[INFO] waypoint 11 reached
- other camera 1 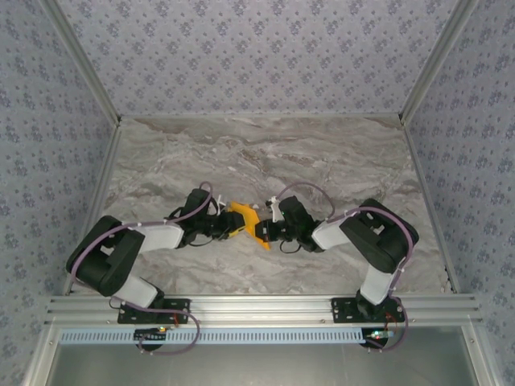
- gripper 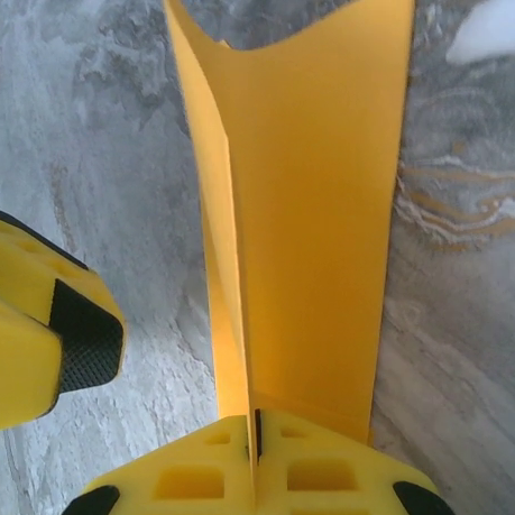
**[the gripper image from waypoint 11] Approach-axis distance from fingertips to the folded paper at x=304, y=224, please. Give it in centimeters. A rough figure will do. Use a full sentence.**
The folded paper at x=304, y=224 lies ahead of the gripper tips, along the gripper axis, by 3 centimetres.

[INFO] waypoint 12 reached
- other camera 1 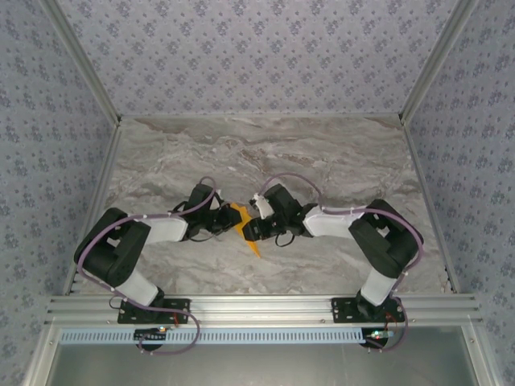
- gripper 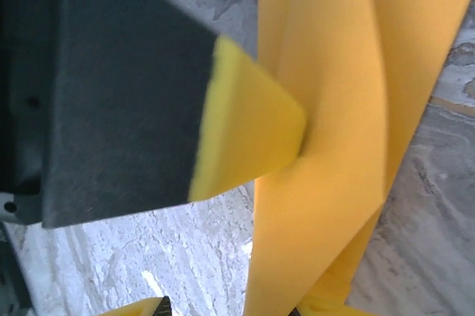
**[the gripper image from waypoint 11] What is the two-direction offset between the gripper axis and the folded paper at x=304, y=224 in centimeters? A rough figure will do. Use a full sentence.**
The planar move that aligns the end effector with the folded paper at x=304, y=224 is 1 centimetre right and 4 centimetres up.

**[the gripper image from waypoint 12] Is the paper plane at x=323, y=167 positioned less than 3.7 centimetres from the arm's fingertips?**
no

